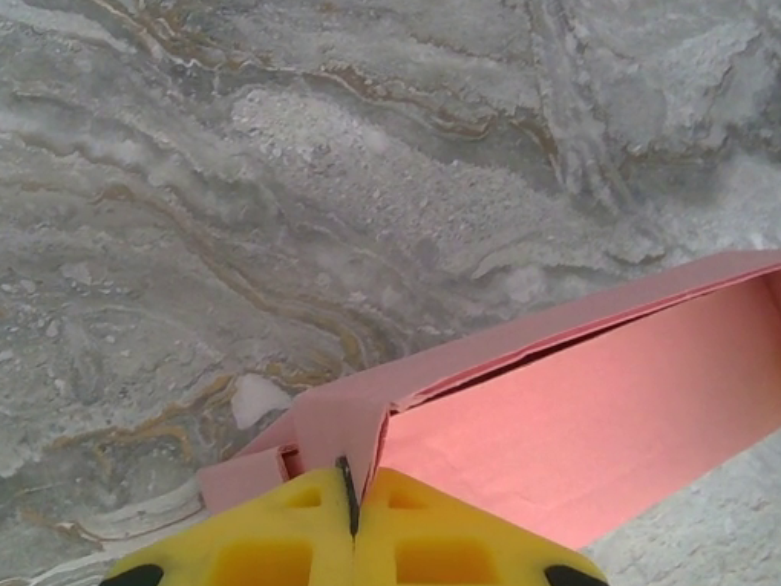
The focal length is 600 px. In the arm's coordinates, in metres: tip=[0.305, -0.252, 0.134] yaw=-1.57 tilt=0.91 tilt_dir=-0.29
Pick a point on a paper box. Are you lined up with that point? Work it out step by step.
Paper box: pixel (613, 401)
Spot straight below the gripper: (225, 522)
Gap right in the image: about 0.079 m
Gap up in the image: about 0.027 m
Image right, in the arm's axes = (cos(yaw), sin(yaw)) = (cos(-1.57), sin(-1.57)) = (0.001, -1.000)
Image up, in the arm's axes = (-sin(yaw), cos(yaw)) = (1.000, 0.001)
Move = gap right * image right + gap up * image up = 0.079 * (0.001, -1.000) + 0.027 * (1.000, 0.001) = (0.027, -0.079) m
Goal = tip + move = (0.305, -0.252) + (0.027, -0.079) = (0.332, -0.331) m
Length of the move = sqrt(0.027^2 + (-0.079)^2) = 0.083 m
Lined up (within 0.02 m)? 0.083 >= 0.02, so no
